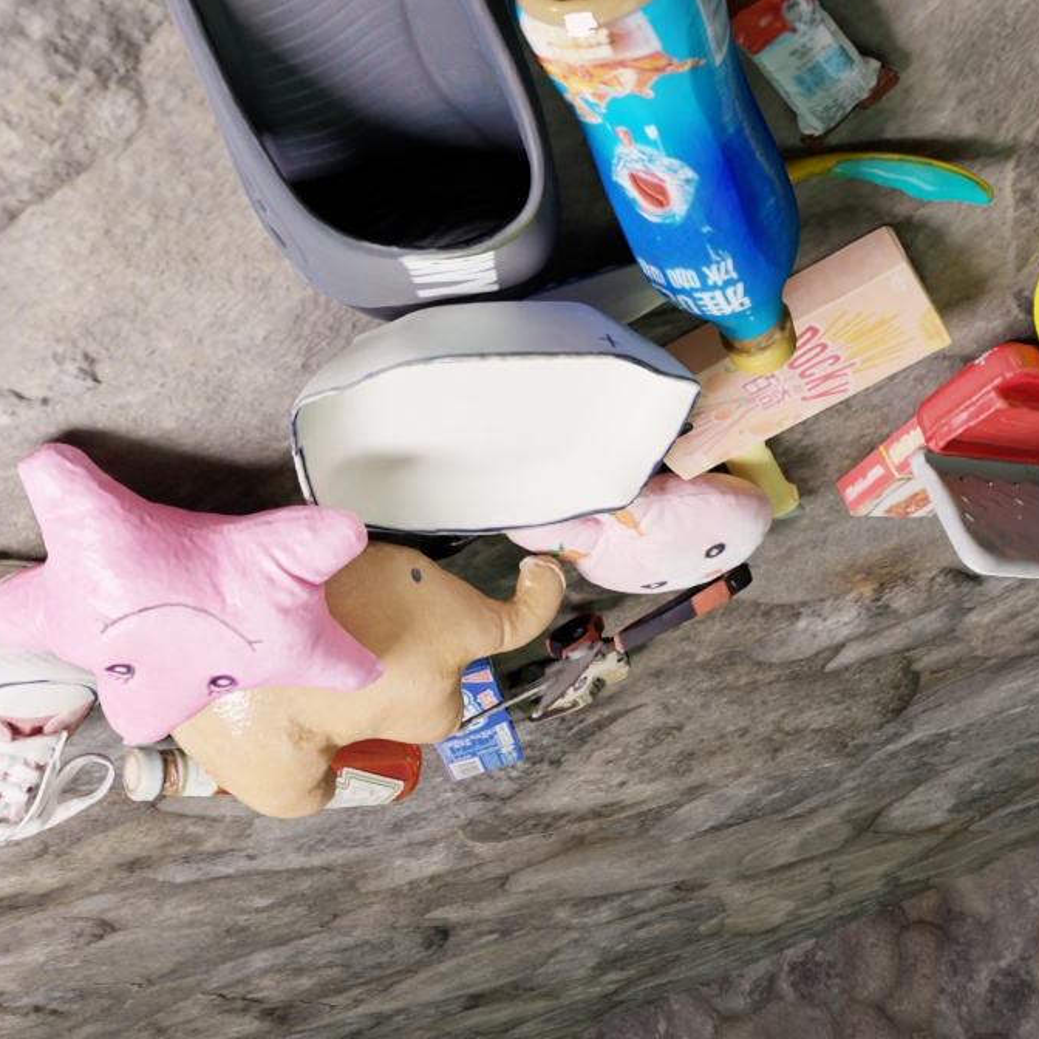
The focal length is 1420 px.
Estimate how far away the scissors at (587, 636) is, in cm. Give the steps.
Opposite edges: (462, 725), (750, 569)
Real size across the line of sight ≈ 19.7 cm
Apparent size = √((750 - 462)² + (725 - 569)²) = 328 px
Depth = focal length · real size / apparent size = 1420 · 19.7 / 328 = 85.3 cm
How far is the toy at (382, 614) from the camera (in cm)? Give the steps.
Opposite edges: (270, 817), (541, 556)
Real size across the line of sight ≈ 20.4 cm
Apparent size = √((541 - 270)² + (817 - 556)²) = 376 px
Depth = focal length · real size / apparent size = 1420 · 20.4 / 376 = 77.0 cm
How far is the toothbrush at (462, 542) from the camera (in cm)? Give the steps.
Opposite edges: (389, 540), (668, 468)
Real size across the line of sight ≈ 15.2 cm
Apparent size = √((668 - 389)² + (540 - 468)²) = 288 px
Depth = focal length · real size / apparent size = 1420 · 15.2 / 288 = 74.9 cm
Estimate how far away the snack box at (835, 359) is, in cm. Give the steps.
Opposite edges: (665, 459), (939, 314)
Real size across the line of sight ≈ 15.5 cm
Apparent size = √((939 - 665)² + (459 - 314)²) = 310 px
Depth = focal length · real size / apparent size = 1420 · 15.5 / 310 = 71.0 cm
